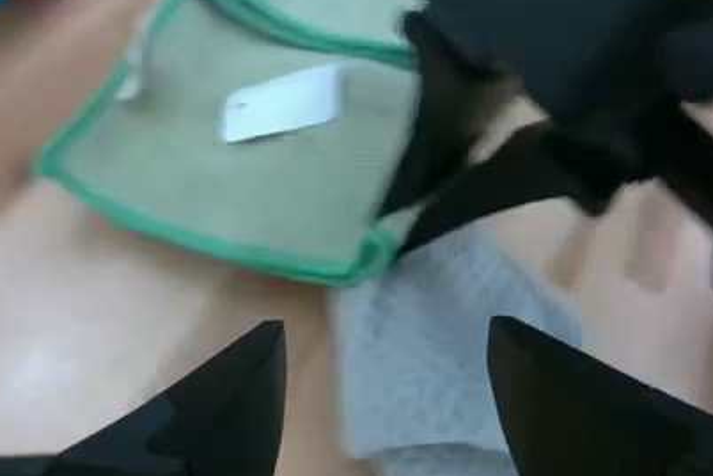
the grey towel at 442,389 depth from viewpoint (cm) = 19.7
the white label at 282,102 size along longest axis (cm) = 5.6
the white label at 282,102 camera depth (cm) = 25.6
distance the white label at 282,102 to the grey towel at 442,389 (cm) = 14.1
